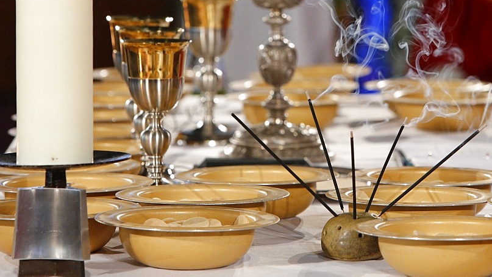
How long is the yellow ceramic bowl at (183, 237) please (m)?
0.159 meters
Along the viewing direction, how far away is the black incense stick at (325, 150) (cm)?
130.6 centimeters
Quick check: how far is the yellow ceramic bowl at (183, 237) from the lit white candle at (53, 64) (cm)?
18.6 centimeters
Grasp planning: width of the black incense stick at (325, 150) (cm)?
0.3 centimeters
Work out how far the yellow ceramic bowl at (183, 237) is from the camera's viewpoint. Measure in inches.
47.3 inches
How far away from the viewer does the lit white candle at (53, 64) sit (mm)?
1169 millimeters
